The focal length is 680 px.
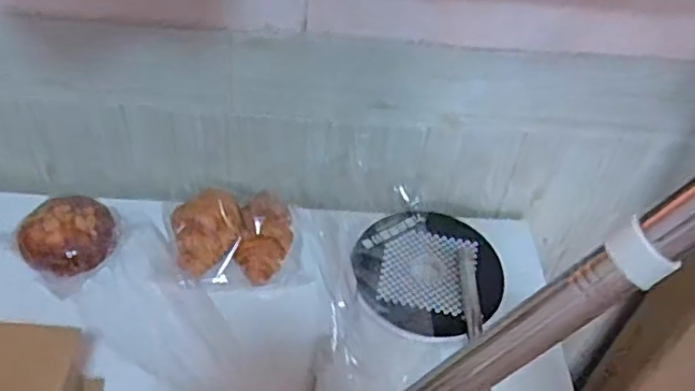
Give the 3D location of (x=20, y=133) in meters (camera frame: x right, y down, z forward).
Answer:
(-0.384, -0.073, 0.794)

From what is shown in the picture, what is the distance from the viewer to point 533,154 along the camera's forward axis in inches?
32.54

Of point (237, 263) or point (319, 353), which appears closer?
point (319, 353)

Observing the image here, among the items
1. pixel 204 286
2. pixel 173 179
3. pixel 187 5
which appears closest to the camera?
pixel 187 5

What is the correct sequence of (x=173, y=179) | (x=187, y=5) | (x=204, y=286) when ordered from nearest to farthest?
(x=187, y=5) → (x=204, y=286) → (x=173, y=179)

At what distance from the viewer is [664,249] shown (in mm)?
212

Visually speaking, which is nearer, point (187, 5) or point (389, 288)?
point (187, 5)

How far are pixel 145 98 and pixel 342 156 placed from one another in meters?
0.24

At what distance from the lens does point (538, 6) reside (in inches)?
27.00

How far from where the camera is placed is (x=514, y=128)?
0.79 meters

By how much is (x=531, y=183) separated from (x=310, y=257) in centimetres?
30.1

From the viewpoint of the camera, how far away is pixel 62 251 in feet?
2.41

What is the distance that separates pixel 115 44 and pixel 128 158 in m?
0.16

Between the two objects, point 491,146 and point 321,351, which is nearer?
point 321,351

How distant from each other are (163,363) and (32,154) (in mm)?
316

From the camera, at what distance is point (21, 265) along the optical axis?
75.4 centimetres

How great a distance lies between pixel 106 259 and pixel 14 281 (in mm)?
99

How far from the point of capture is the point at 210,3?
67.6cm

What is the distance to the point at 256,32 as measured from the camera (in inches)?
27.34

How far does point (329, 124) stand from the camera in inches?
30.86

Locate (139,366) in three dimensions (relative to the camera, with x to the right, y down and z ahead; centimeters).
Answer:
(-21.4, 17.6, 69.7)

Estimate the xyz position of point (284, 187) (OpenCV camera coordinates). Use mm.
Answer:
(-79, -10, 857)

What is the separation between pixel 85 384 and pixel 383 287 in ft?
1.08
